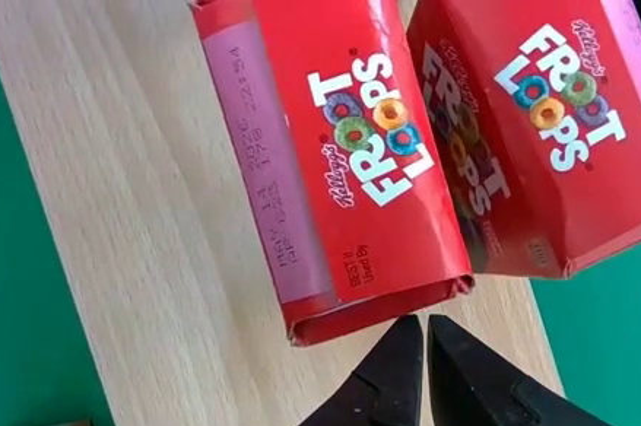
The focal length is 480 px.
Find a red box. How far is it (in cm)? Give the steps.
Pixel: (310, 63)
Edges: (243, 176), (429, 121)
Size in the image = √((429 − 243)² + (176 − 121)²) = 194 px
Physical size ≈ 3.9 cm
Distance from the camera = focal length × physical size ÷ size in the image = 480 × 3.9 ÷ 194 = 9.6 cm
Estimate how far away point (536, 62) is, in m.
0.10
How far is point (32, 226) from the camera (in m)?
0.24
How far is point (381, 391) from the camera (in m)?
0.07
